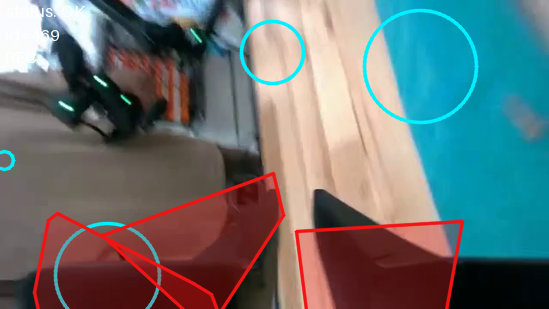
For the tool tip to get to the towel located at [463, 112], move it 11.0 cm right, 2.0 cm up and 7.9 cm forward.
